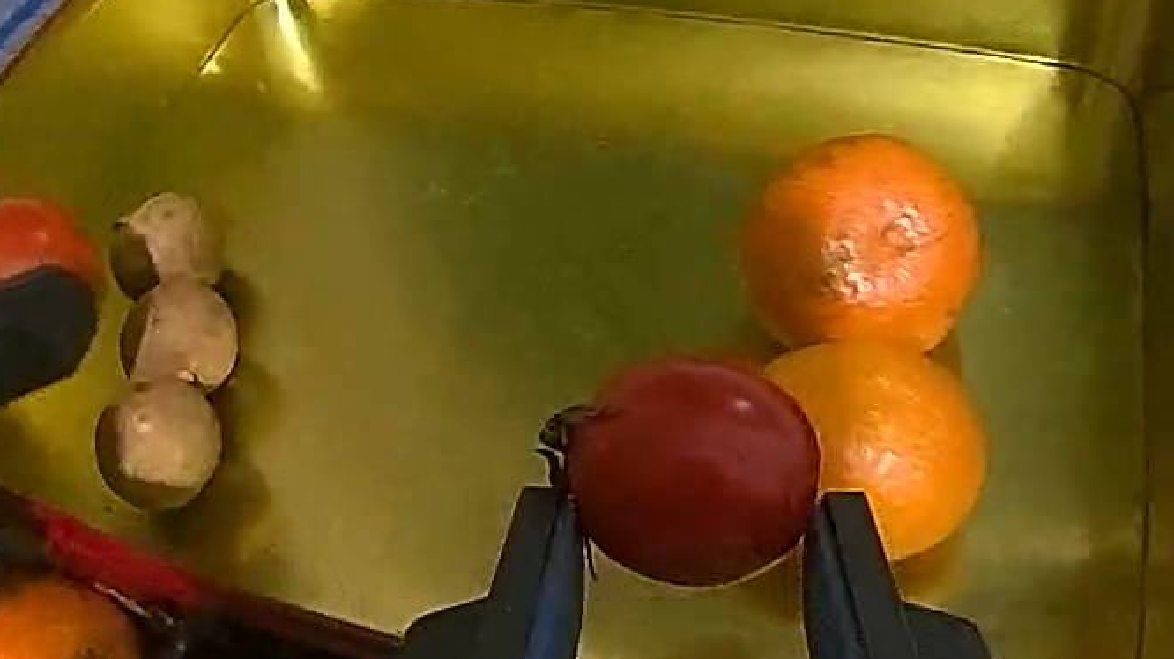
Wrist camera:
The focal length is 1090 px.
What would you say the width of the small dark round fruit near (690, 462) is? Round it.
Probably around 1 in.
